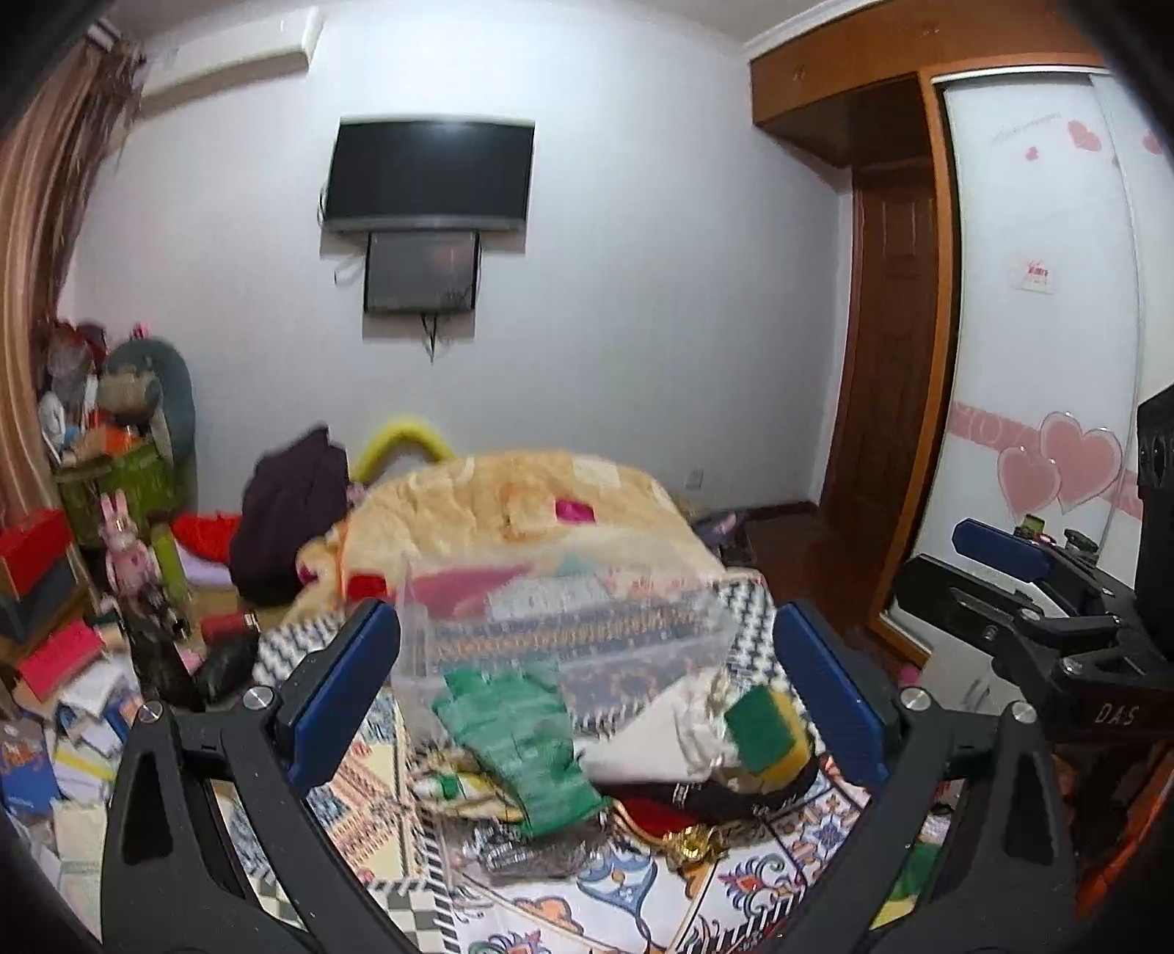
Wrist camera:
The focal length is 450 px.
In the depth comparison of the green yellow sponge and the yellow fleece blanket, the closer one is the green yellow sponge.
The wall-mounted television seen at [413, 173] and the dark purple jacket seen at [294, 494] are 1157mm apart.
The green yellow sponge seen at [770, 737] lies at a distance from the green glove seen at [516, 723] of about 145mm.
